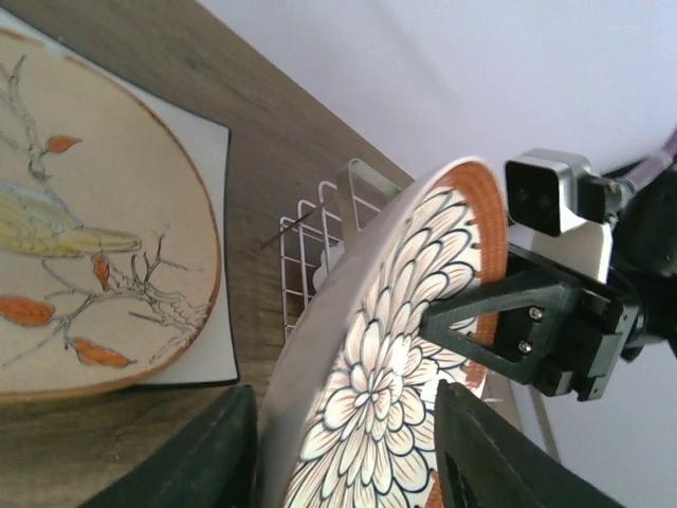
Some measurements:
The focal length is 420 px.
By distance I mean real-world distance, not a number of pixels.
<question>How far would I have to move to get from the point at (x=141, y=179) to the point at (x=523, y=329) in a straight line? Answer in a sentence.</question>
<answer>The Euclidean distance from the point at (x=141, y=179) to the point at (x=523, y=329) measures 0.253 m.</answer>
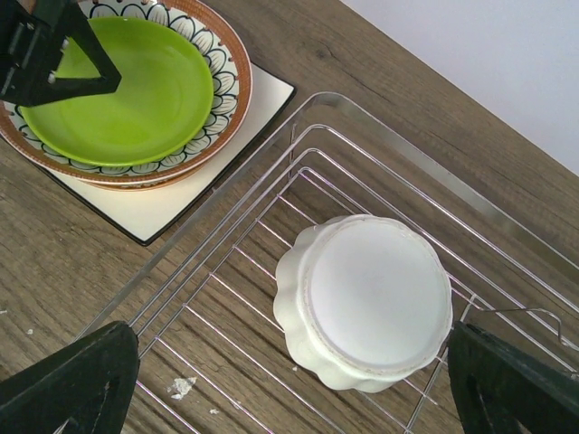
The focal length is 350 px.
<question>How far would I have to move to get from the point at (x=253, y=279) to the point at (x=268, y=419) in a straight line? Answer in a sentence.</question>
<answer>The Euclidean distance from the point at (x=253, y=279) to the point at (x=268, y=419) measures 0.111 m.</answer>
